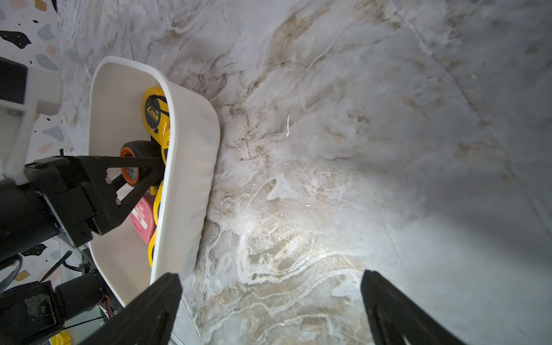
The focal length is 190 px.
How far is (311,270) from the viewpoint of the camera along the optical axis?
17.2 cm

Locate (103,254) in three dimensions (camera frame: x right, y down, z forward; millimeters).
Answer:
(-222, 102, 255)

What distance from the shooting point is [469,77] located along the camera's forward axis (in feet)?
0.368

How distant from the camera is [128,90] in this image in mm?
233

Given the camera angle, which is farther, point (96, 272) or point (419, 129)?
point (96, 272)

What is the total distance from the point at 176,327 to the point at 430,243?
1.126ft

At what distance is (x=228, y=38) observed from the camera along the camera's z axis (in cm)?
19.8

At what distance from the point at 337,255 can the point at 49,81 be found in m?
0.278

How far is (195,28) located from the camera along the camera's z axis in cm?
22.0

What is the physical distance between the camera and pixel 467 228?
11.8cm

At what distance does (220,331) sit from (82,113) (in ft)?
1.587

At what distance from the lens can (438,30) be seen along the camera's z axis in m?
0.117

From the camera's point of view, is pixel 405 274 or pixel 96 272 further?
pixel 96 272

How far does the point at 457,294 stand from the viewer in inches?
4.81

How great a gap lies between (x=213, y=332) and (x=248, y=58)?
0.303 metres

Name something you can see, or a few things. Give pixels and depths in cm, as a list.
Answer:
- storage box (191, 167): 17.8 cm

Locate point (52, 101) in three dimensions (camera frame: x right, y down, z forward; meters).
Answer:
(-0.189, -0.056, 0.167)

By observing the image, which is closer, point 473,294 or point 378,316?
point 378,316
